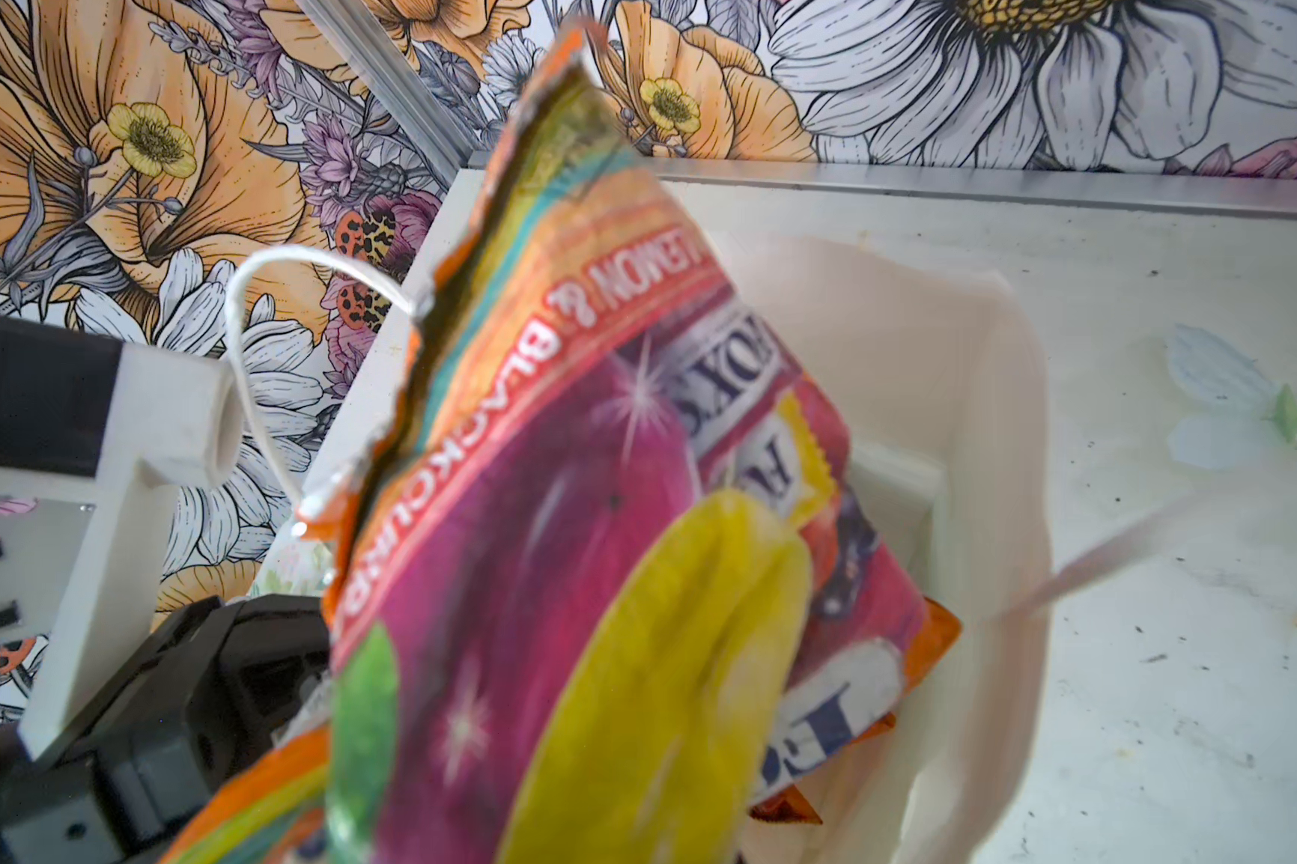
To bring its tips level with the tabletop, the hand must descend 29.2 cm.
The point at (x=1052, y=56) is 6.8 cm above the tabletop.
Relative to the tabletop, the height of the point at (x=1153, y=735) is 0.0 cm.
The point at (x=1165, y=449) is 0.0 cm above the tabletop.
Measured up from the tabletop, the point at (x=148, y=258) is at 21.2 cm.
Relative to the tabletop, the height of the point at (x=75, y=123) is 29.3 cm.
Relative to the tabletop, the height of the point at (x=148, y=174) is 24.0 cm.
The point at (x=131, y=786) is 32.6 cm above the tabletop.
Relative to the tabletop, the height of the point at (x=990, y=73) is 6.0 cm.
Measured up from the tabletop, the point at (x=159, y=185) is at 23.0 cm.
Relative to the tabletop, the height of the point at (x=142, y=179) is 24.2 cm.
